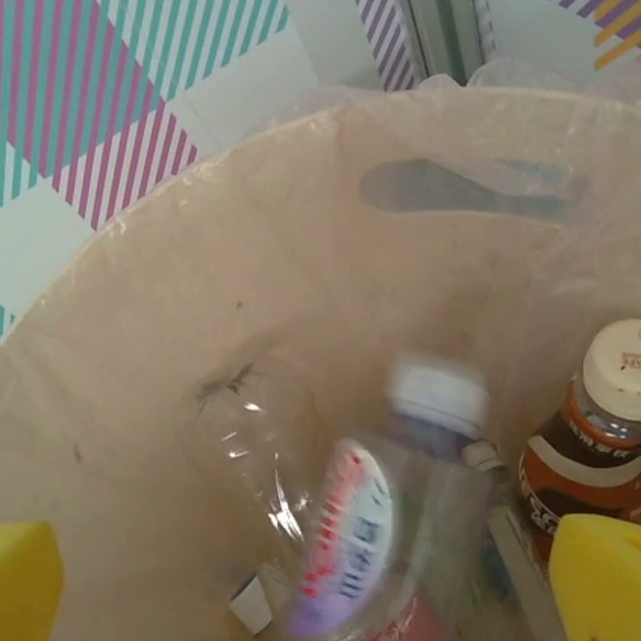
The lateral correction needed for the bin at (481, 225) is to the right.
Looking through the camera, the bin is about 22.8 cm away.
